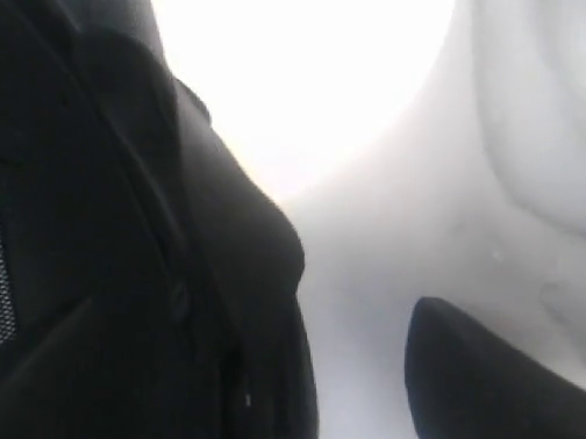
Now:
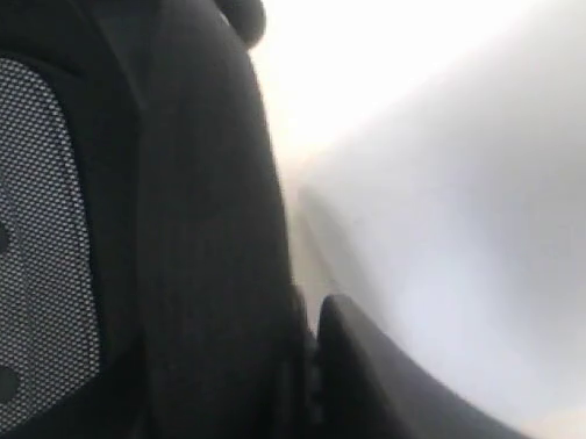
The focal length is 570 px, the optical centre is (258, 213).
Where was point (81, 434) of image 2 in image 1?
on the gripper
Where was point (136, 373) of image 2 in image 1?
on the gripper
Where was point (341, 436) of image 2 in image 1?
on the gripper
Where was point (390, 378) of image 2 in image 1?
on the gripper
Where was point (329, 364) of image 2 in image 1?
on the gripper
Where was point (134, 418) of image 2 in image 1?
on the gripper
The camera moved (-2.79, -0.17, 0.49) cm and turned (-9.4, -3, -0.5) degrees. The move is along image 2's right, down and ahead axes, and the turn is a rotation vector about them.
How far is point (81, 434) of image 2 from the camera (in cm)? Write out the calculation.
In image 1: it moves with the camera, so can't triangulate
Depth by eye ≈ 6.6 cm
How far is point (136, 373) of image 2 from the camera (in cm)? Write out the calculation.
In image 1: it moves with the camera, so can't triangulate
Depth by eye ≈ 8.4 cm
